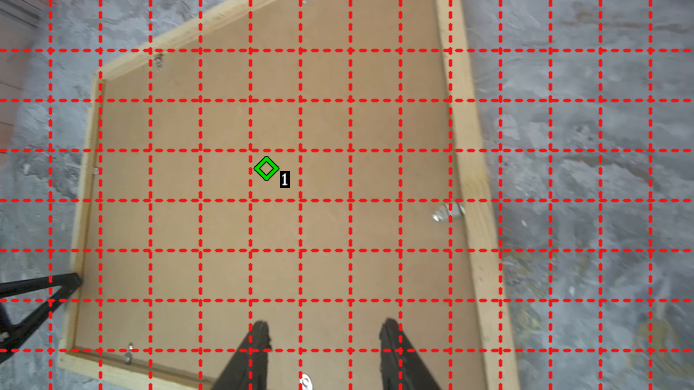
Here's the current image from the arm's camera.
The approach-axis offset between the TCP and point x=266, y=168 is 154 mm.
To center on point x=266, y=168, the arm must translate left.
